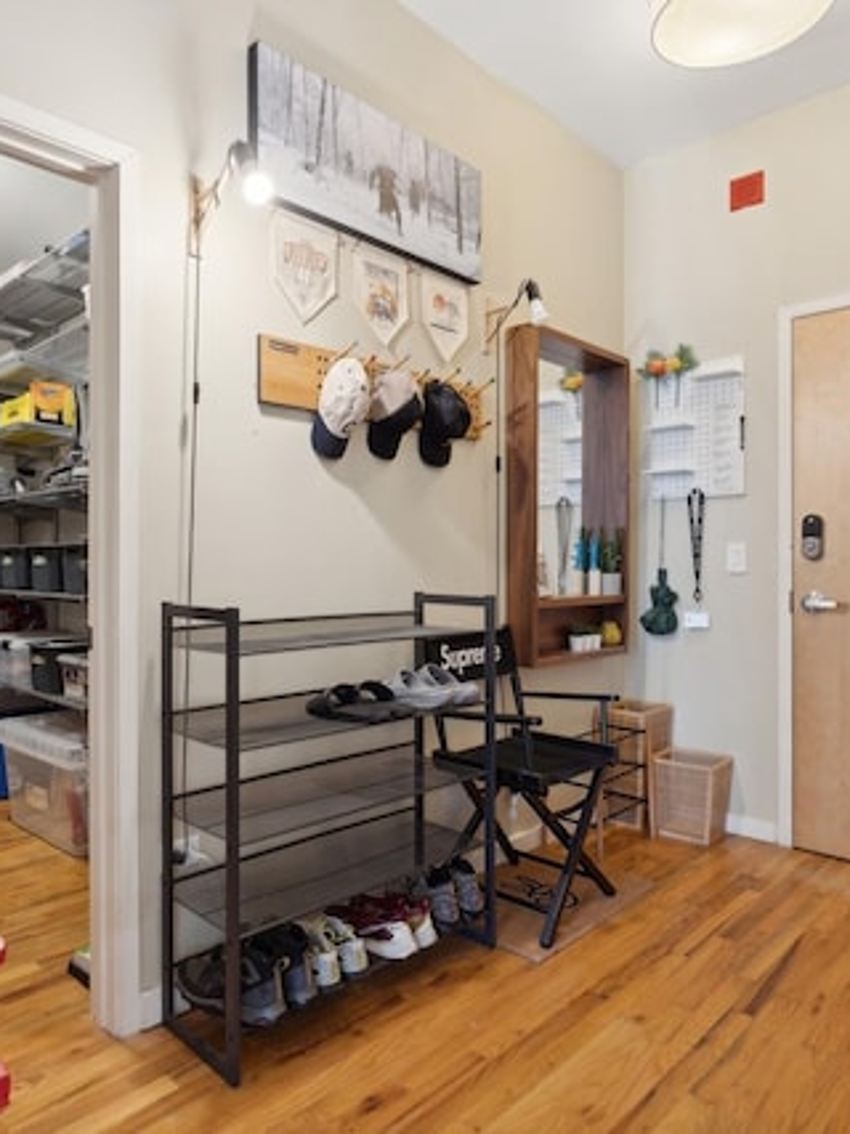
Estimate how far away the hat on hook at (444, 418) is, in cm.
263.3
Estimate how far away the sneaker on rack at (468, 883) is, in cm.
239.6
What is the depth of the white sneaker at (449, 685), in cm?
236.3
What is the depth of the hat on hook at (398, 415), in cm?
244.5
